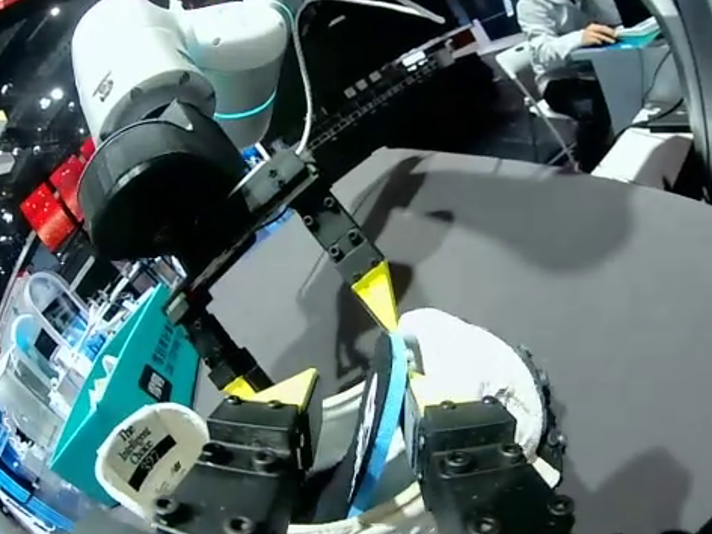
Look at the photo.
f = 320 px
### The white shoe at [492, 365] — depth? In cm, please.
10.4 cm

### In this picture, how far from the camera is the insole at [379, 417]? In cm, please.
8.8 cm

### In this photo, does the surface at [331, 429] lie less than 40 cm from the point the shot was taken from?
yes

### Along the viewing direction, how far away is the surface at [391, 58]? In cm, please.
213.7 cm

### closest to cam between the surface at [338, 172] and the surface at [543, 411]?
the surface at [543, 411]

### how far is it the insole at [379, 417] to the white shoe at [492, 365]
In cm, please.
4.6 cm

